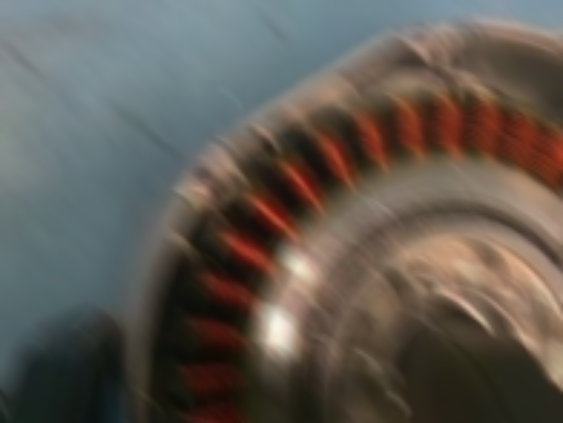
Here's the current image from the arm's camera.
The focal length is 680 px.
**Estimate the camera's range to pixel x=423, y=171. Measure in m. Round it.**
0.10m

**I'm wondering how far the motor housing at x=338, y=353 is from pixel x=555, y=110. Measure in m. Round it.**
0.06m

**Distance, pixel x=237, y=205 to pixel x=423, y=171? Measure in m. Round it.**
0.03m

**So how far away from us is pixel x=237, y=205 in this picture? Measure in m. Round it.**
0.10m

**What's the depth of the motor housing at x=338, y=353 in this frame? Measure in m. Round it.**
0.10m

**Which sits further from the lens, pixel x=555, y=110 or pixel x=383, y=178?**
pixel x=555, y=110

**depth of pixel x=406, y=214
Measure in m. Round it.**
0.10m

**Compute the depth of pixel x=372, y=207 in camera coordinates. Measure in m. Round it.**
0.10m

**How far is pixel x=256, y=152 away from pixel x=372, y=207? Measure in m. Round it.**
0.02m

